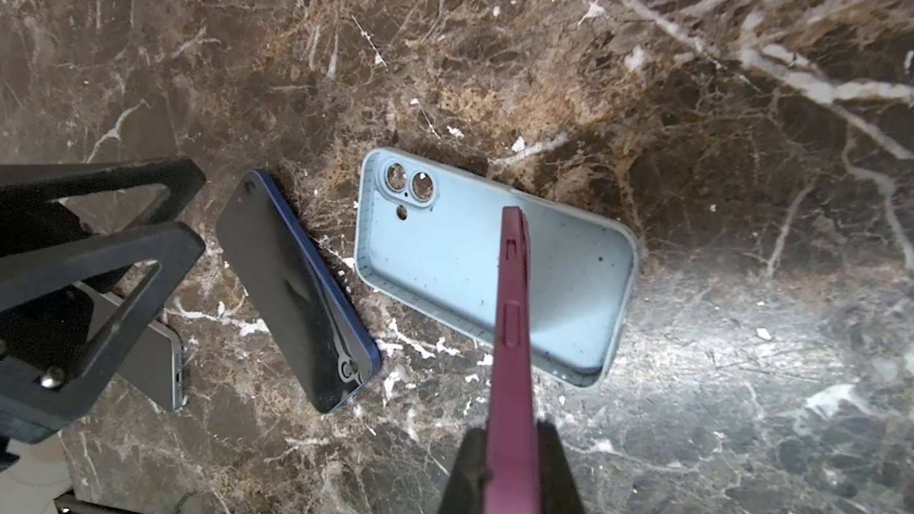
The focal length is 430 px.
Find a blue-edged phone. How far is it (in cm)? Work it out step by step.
Location: (332, 354)
Endpoints: (234, 190), (354, 392)
Apparent size = √((354 - 234)² + (392 - 190)²) = 235 px
Physical size ≈ 14.8 cm
Depth = focal length × physical size / apparent size = 430 × 14.8 / 235 = 27.1 cm
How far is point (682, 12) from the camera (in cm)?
16.4
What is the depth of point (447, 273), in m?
0.226
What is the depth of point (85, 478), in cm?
49.3
